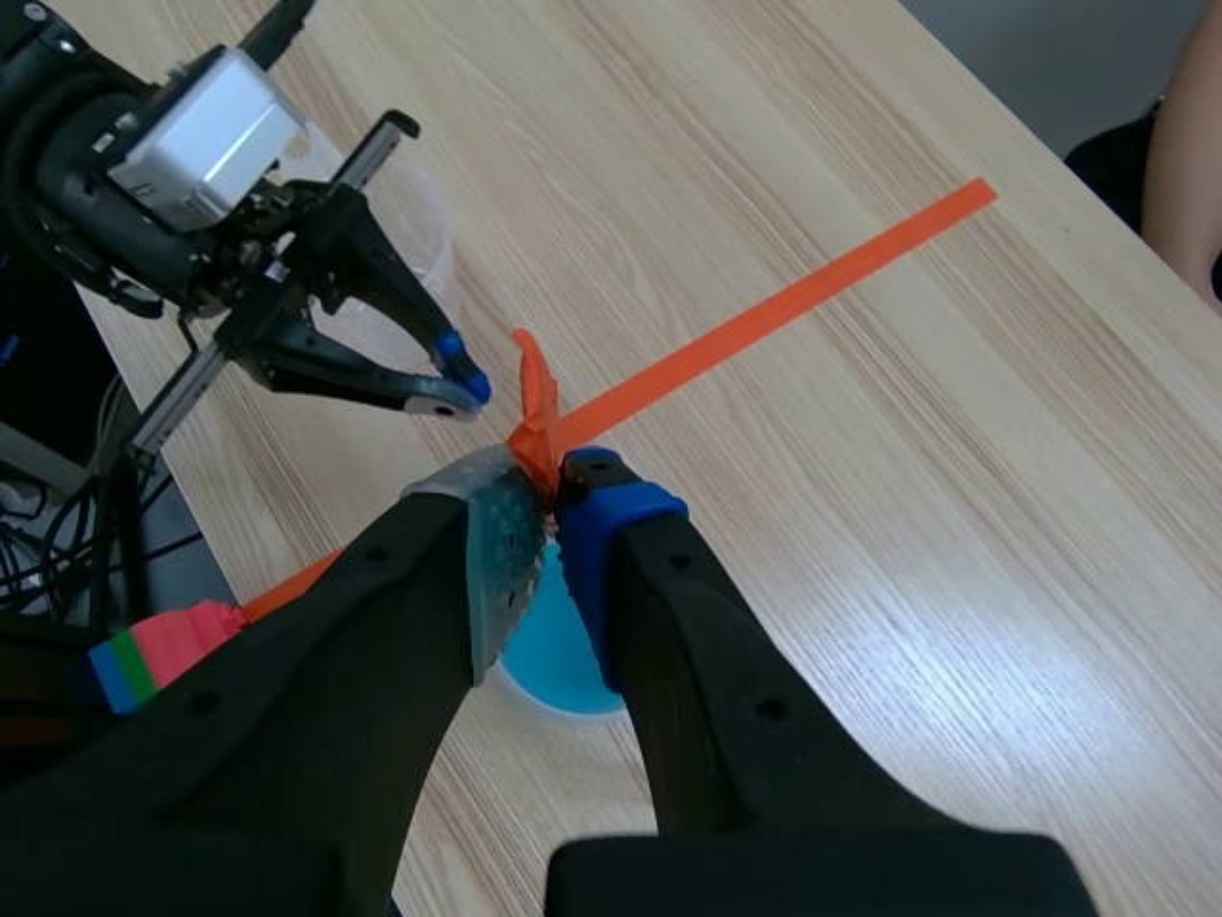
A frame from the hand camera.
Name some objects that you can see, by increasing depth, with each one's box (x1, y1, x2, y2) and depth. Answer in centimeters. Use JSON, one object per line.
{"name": "red green blue block", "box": [90, 602, 246, 714], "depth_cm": 32.9}
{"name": "blue cup", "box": [498, 543, 624, 720], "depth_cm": 36.4}
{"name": "orange tape strip", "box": [241, 550, 340, 623], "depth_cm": 38.5}
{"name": "orange tape strip", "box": [556, 180, 997, 457], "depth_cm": 43.0}

